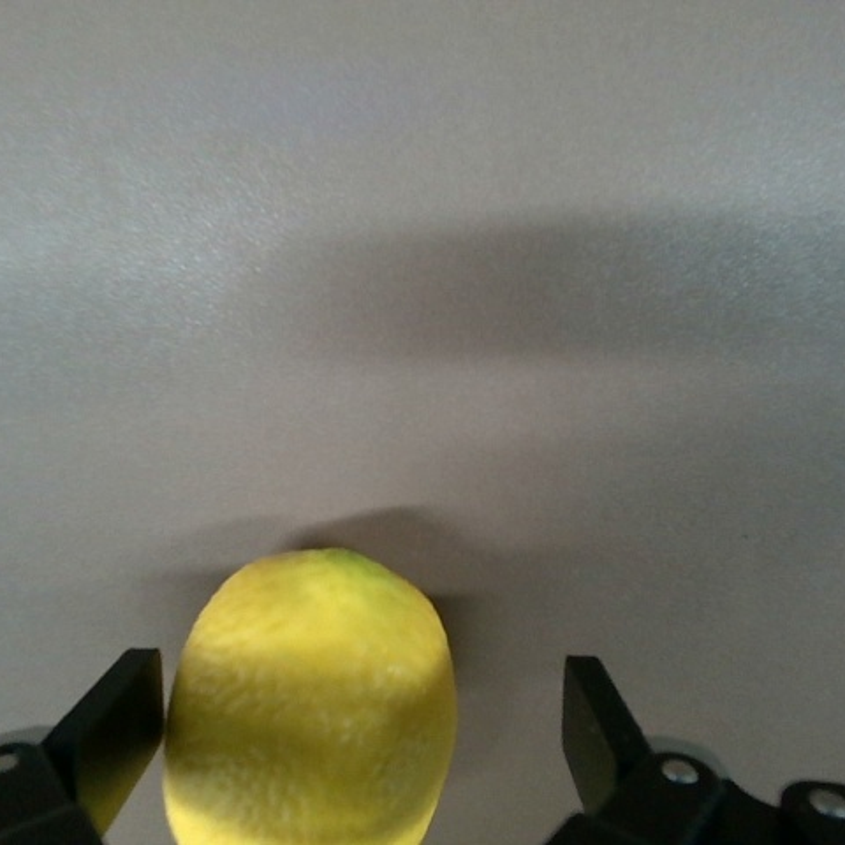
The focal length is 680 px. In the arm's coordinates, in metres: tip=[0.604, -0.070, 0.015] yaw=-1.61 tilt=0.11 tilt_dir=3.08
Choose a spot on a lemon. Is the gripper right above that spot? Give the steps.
Lemon: pixel (308, 701)
Going straight down, the gripper lands at: (364, 688)
Offset right in the picture ≈ -0.007 m
Offset up in the picture ≈ 0.021 m
Picture right, in the arm's axes = (cos(yaw), sin(yaw)) = (cos(-1.61), sin(-1.61)) = (-0.039, -0.999)
Picture up, in the arm's axes = (-sin(yaw), cos(yaw)) = (0.999, -0.039)
Move = offset right × picture right + offset up × picture up = -0.007 × (-0.039, -0.999) + 0.021 × (0.999, -0.039) = (0.021, 0.006) m
Target = tip + move = (0.604, -0.070) + (0.021, 0.006) = (0.625, -0.064) m
Length of the move = √(0.021² + 0.006²) = 0.022 m
Lined up (within 0.02 m)? 0.022 ≥ 0.02, so no
